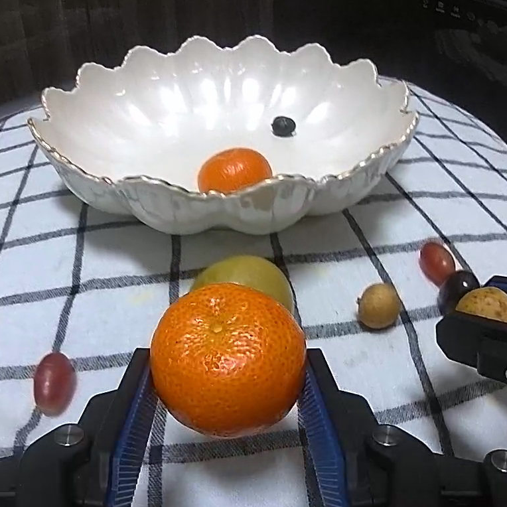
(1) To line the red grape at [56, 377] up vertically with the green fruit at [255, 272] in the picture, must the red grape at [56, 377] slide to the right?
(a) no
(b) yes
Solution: b
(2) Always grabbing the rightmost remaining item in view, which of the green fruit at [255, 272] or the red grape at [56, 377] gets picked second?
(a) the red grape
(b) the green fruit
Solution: a
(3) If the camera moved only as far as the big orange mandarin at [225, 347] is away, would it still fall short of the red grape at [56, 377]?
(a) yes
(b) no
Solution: a
